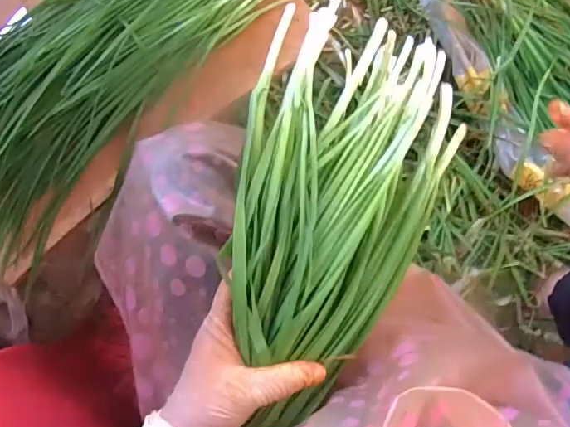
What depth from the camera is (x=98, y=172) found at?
1.693 feet

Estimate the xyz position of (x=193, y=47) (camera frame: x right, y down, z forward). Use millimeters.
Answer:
(-97, -171, 501)

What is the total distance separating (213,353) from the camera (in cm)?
31.0

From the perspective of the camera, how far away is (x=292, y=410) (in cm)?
33.1

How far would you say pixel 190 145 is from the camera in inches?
15.93

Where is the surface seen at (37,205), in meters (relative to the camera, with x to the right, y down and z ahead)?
(-0.279, -0.016, 0.525)

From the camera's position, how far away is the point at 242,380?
304 millimetres

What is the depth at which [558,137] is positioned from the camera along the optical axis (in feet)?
1.004

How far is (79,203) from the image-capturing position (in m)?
0.519

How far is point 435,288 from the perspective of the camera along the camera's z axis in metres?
0.426

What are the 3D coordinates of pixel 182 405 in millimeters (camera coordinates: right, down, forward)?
(-68, 119, 304)

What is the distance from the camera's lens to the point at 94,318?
2.540 ft
